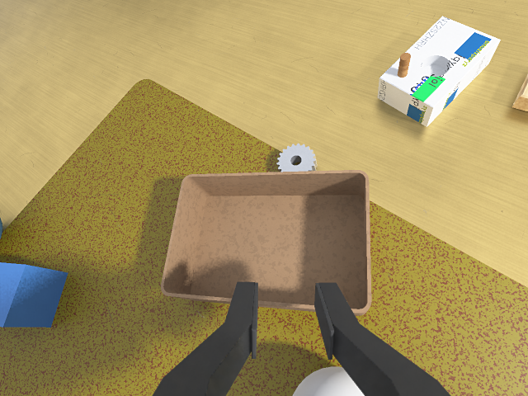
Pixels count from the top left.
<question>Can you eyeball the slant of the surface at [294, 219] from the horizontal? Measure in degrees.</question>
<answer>0°</answer>
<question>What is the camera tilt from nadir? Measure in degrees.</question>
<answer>26°</answer>
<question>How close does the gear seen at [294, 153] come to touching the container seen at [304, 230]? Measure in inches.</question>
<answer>0.3 inches</answer>
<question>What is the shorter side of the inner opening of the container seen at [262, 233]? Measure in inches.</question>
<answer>2.8 inches</answer>
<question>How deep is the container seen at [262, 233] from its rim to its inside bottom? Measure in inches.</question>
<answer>1.3 inches</answer>
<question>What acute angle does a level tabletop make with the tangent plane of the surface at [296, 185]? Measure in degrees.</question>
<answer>90°</answer>
